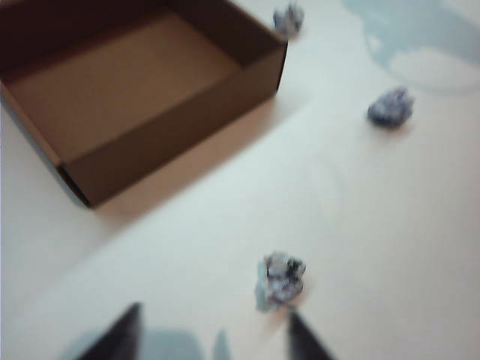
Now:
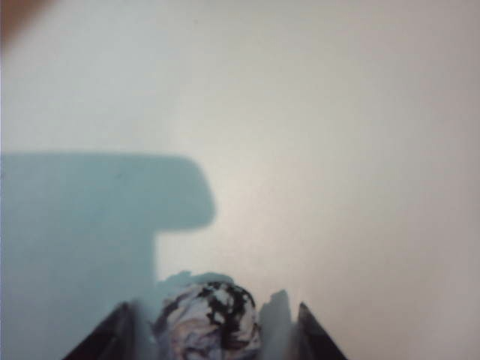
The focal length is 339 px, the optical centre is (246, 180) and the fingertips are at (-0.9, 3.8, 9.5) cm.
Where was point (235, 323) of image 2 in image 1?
[295, 268]
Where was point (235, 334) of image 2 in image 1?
[294, 272]
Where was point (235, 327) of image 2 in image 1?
[295, 269]
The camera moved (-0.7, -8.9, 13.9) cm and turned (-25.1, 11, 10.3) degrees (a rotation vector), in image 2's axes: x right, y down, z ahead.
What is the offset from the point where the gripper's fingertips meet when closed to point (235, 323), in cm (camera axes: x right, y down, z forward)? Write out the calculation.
Same point in image 1: (295, 268)
Lens distortion: small
With the camera's turn undone = (295, 268) rotated by (25.1, -11, -10.3) degrees = (230, 113)
Shift in y = 113 - 323 = -210 px
Pixels from centre = 113 - 180 = -67 px
Depth = (focal length * move down - pixels from centre * move ahead) / shift = (339 * (-8.9) - (-67) * 13.9) / (-210) = (-3017.1 - (-931.3)) / (-210) = -2085.8 / (-210) = 9.9 cm
Right of the camera = (x - centre x) * depth / focal length = (235 - 246) * 9.9 / 339 = -0.3 cm
Down from the camera = (y - centre y) * depth / focal length = (323 - 180) * 9.9 / 339 = 4.2 cm
From the fingertips = (right, down, depth) - fingertips = (-0.3, 4.2, 9.9) - (-0.9, 3.8, 9.5) = (0.6, 0.4, 0.4) cm
Between the fingers? yes
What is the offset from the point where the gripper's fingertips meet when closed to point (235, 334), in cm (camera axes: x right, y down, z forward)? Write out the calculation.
Same point in image 1: (294, 272)
Lens distortion: small
With the camera's turn undone = (294, 272) rotated by (25.1, -11, -10.3) degrees = (230, 117)
Shift in y = 117 - 334 = -217 px
Pixels from centre = 117 - 180 = -63 px
Depth = (focal length * move down - pixels from centre * move ahead) / shift = (339 * (-8.9) - (-63) * 13.9) / (-217) = (-3017.1 - (-875.7)) / (-217) = -2141.4 / (-217) = 9.9 cm
Right of the camera = (x - centre x) * depth / focal length = (235 - 246) * 9.9 / 339 = -0.3 cm
Down from the camera = (y - centre y) * depth / focal length = (334 - 180) * 9.9 / 339 = 4.5 cm
From the fingertips = (right, down, depth) - fingertips = (-0.3, 4.5, 9.9) - (-0.9, 3.8, 9.5) = (0.6, 0.7, 0.4) cm
Between the fingers? yes
